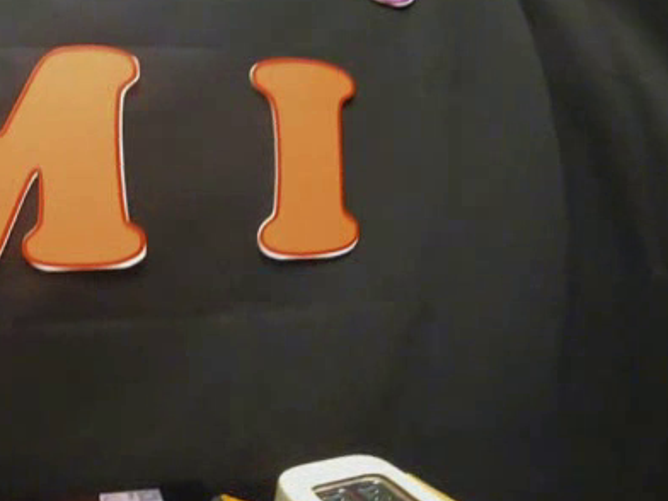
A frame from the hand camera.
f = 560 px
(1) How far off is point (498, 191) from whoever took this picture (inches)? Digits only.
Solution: 37.0
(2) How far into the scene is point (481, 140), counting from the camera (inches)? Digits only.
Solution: 36.4
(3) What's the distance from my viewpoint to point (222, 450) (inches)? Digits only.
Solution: 27.1
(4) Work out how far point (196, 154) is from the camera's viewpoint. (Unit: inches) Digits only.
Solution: 26.4
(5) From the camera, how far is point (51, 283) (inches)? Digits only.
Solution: 22.8
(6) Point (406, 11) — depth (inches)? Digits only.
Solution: 34.1
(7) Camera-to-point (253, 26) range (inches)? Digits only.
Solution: 28.4
